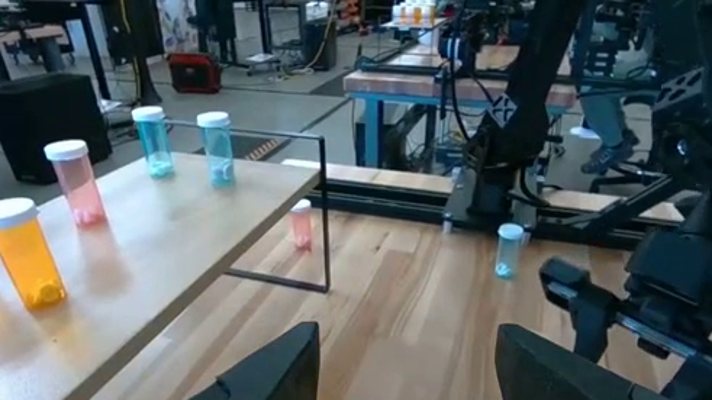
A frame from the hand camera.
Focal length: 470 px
Should a centred tool travel away from or towards the right side of the frame to grab the white cap located at x=2, y=215?
Options: away from | towards
Answer:
away from
With the gripper at the image centre, which of its sides is more likely to bump the pink bottle located at x=67, y=152, right or left?
Options: left | right
Answer:
left
